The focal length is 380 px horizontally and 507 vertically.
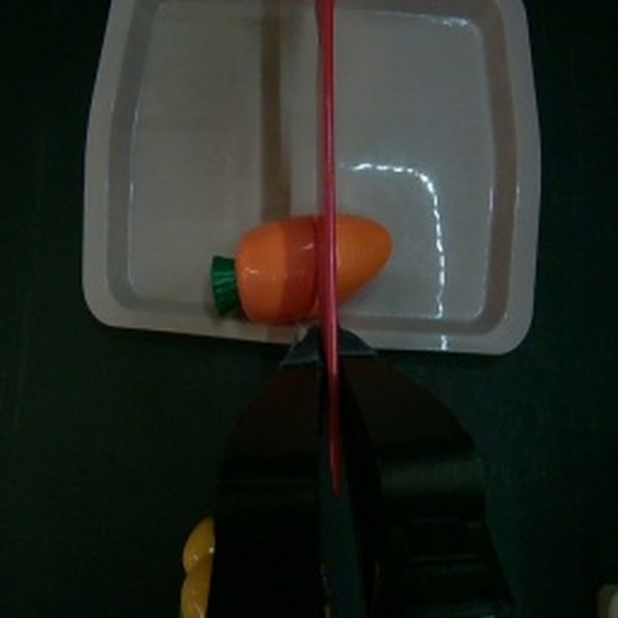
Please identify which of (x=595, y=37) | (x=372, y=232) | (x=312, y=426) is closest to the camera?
(x=312, y=426)

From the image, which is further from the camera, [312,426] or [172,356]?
[172,356]

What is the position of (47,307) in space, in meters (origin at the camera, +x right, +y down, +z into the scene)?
(-0.121, 0.000, 0.172)

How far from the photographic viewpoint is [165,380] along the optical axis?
0.554 feet

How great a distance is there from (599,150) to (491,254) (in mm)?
75

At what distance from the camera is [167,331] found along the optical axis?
0.563ft

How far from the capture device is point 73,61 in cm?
18.9

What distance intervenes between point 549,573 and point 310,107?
7.60 inches

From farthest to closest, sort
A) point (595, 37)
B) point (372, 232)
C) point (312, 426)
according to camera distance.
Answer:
point (595, 37)
point (372, 232)
point (312, 426)

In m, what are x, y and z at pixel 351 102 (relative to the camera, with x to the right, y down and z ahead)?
(0.020, -0.077, 0.189)

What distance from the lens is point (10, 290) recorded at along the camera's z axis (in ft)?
0.566

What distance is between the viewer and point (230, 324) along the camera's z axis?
0.537 feet

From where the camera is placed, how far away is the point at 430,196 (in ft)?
0.603

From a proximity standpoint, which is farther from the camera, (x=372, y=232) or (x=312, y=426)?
(x=372, y=232)

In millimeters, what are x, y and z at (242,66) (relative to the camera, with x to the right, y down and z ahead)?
(-34, -91, 190)

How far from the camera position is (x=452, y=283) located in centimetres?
17.8

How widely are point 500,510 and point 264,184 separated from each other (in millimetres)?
154

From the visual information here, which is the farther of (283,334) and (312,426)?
(283,334)

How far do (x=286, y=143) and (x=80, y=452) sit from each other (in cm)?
14.1

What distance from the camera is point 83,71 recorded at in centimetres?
18.9

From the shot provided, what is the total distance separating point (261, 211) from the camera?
7.08 inches

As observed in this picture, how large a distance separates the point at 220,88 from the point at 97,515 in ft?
0.519

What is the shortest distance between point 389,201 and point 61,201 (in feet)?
0.514
